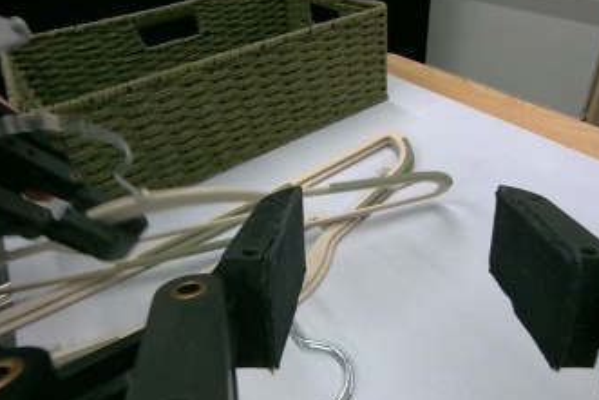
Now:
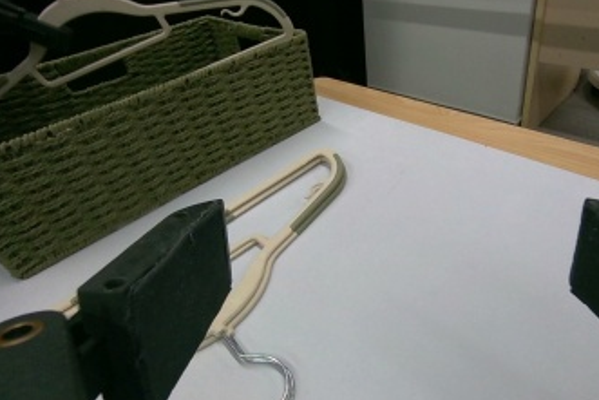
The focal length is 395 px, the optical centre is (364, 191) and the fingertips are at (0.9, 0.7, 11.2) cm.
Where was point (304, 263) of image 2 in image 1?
[368, 251]
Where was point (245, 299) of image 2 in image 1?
[307, 281]
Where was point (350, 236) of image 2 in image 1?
[416, 228]
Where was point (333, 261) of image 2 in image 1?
[398, 253]
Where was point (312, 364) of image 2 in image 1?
[370, 358]
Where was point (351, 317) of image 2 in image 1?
[415, 315]
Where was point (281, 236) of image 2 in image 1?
[345, 218]
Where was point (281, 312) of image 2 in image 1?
[342, 299]
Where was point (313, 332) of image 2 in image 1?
[375, 325]
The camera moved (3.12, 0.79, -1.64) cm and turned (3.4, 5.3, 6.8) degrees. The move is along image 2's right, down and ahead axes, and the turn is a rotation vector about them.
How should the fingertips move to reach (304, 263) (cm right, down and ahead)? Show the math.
Match in image 1: (368, 251)
Lens distortion: small
Without the rotation = (368, 251) rotated by (-3.4, -5.3, -6.8) degrees = (340, 277)
Parallax in x = 340 - 304 = 36 px
Pixels from centre = 340 - 364 = -24 px
Depth = (focal length · move right - pixels from centre · move ahead) / parallax = (395 · 3.12 - (-24) · (-1.64)) / 36 = (1232.4 - 39.36) / 36 = 1193.04 / 36 = 33.1 cm
Right of the camera = (x - centre x) · depth / focal length = (304 - 364) · 33.1 / 395 = -5.0 cm
Down from the camera = (y - centre y) · depth / focal length = (263 - 191) · 33.1 / 395 = 6.0 cm
From the fingertips = (right, down, depth) - fingertips = (-5.0, 6.0, 33.1) - (0.9, 0.7, 11.2) = (-5.9, 5.3, 21.9) cm
Between the fingers? no
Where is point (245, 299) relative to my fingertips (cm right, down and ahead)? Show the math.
Match in image 1: (307, 281)
Lens distortion: small
Without the rotation = (307, 281) rotated by (-3.4, -5.3, -6.8) degrees = (281, 316)
Parallax in x = 281 - 245 = 36 px
Pixels from centre = 281 - 364 = -83 px
Depth = (focal length · move right - pixels from centre · move ahead) / parallax = (395 · 3.12 - (-83) · (-1.64)) / 36 = (1232.4 - 136.12) / 36 = 1096.28 / 36 = 30.5 cm
Right of the camera = (x - centre x) · depth / focal length = (245 - 364) · 30.5 / 395 = -9.2 cm
Down from the camera = (y - centre y) · depth / focal length = (299 - 191) · 30.5 / 395 = 8.3 cm
From the fingertips = (right, down, depth) - fingertips = (-9.2, 8.3, 30.5) - (0.9, 0.7, 11.2) = (-10.1, 7.6, 19.3) cm
Between the fingers? no
